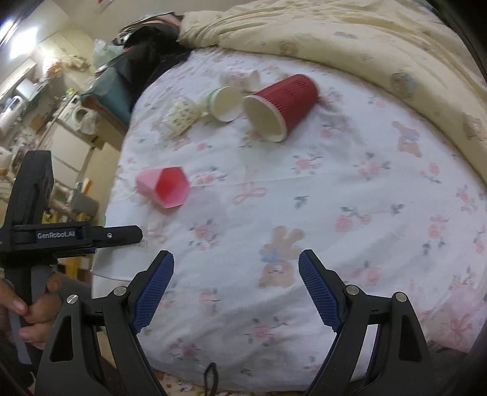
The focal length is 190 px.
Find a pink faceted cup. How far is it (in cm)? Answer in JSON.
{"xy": [166, 187], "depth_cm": 27.4}
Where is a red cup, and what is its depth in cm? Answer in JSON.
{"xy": [282, 105], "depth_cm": 23.0}
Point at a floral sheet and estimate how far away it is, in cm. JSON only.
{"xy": [304, 213], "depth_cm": 22.3}
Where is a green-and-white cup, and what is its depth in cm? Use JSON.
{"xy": [224, 102], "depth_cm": 31.8}
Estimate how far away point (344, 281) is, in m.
0.166
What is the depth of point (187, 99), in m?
0.342
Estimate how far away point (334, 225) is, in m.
0.201
